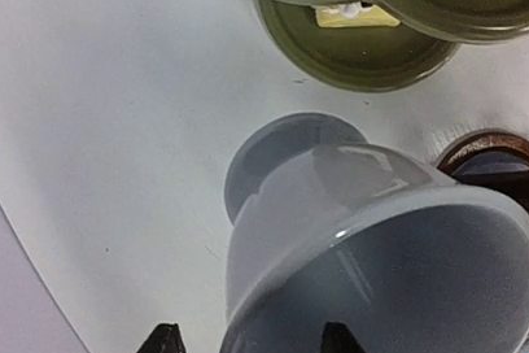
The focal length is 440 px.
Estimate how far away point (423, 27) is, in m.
0.181
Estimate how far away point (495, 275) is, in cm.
11.1
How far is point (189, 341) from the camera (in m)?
0.368
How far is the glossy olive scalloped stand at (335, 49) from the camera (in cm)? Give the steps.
Actual size ≈ 12.0 cm
Edges: (273, 37), (434, 69)
Size in the image = sqrt((434 - 273)^2 + (69 - 37)^2) = 164 px
Depth = focal length * actual size / size in the image = 440 * 12.0 / 164 = 32.2 cm
